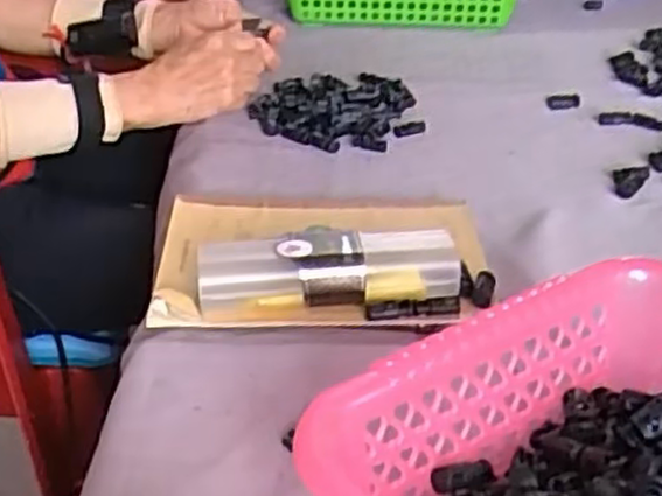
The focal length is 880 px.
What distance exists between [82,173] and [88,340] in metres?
0.15

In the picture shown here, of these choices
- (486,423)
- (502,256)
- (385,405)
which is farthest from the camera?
(502,256)

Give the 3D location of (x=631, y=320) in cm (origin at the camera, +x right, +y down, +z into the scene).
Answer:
(14.1, 3.4, 41.8)

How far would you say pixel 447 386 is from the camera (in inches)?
14.54

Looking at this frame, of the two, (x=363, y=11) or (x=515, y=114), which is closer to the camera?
(x=515, y=114)

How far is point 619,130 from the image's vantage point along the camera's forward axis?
780 mm

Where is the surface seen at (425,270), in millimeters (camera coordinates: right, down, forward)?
(56, 13, 529)

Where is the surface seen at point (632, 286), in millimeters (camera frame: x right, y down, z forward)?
(140, 18, 415)

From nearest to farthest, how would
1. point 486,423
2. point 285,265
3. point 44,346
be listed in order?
point 486,423 → point 285,265 → point 44,346

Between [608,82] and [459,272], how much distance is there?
43.0 cm

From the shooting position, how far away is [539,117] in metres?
0.81

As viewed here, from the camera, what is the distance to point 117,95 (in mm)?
761

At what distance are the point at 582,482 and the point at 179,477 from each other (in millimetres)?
177

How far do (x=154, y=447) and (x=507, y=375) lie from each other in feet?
0.56

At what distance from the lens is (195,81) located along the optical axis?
30.76 inches

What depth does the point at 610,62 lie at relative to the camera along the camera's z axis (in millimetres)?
924

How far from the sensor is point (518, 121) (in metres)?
0.80

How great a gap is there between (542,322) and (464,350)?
1.75 inches

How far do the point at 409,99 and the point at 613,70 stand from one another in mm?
234

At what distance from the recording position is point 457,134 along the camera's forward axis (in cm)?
76.5

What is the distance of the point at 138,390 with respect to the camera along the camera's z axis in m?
0.46

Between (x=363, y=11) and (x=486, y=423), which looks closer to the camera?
(x=486, y=423)

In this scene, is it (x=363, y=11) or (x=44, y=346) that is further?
(x=363, y=11)
